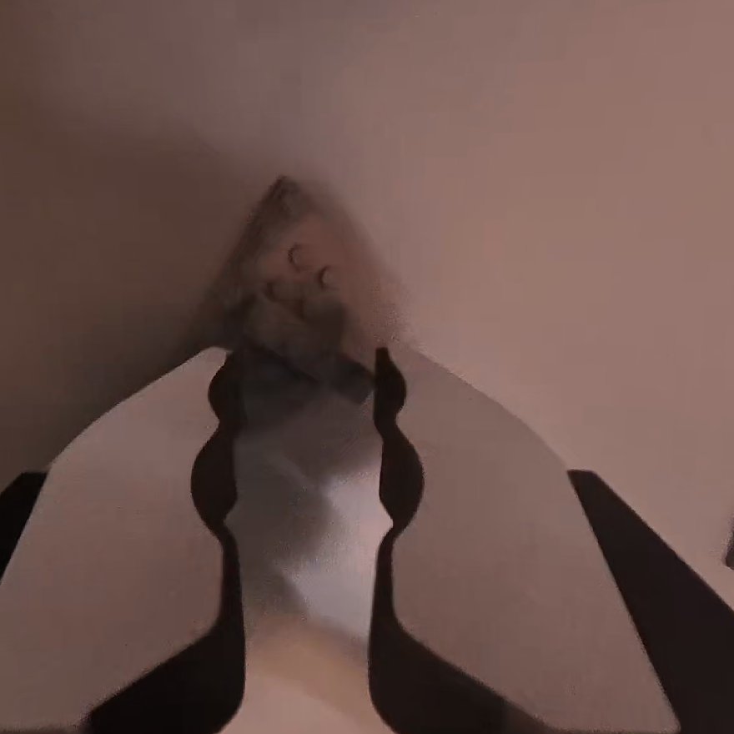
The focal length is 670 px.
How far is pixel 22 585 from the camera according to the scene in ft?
0.24

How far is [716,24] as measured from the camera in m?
0.16

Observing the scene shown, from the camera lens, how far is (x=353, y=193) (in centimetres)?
15.2

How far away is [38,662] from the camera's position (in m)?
0.06

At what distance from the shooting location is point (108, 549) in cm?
7.8

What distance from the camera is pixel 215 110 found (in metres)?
0.14

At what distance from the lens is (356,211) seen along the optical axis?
0.502ft

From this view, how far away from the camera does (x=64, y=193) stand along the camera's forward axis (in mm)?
138
